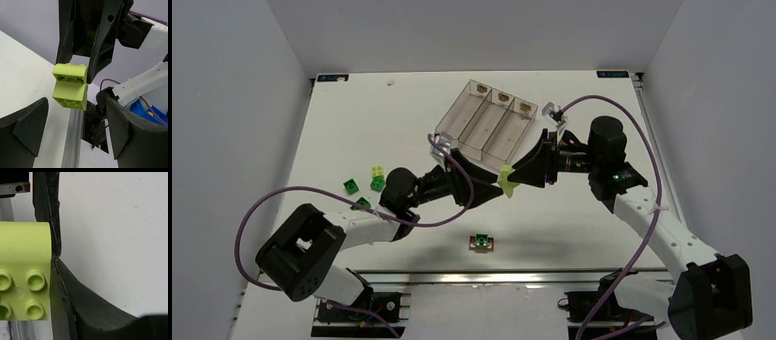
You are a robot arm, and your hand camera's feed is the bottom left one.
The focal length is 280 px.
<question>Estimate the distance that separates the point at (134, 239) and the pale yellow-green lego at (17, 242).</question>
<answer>Around 292 mm</answer>
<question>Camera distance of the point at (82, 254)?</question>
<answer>Around 432 mm</answer>
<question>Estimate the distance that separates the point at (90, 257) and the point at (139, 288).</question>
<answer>Around 84 mm</answer>
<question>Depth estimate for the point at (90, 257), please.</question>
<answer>Around 426 mm</answer>
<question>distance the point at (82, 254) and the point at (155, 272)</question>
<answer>Around 106 mm</answer>
